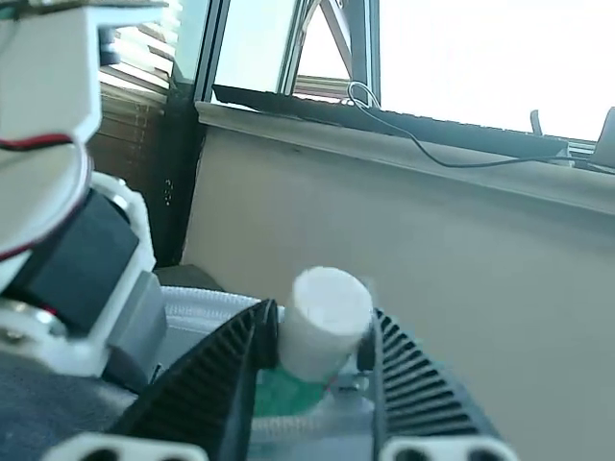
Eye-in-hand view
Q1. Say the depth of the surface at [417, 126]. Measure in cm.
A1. 43.0 cm

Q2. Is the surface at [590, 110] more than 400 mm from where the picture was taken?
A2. Yes

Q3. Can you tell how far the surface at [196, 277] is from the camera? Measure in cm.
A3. 67.1 cm

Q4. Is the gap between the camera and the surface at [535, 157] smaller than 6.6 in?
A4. No

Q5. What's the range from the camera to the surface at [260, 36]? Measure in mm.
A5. 711 mm

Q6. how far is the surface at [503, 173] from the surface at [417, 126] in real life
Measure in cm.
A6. 9.7 cm

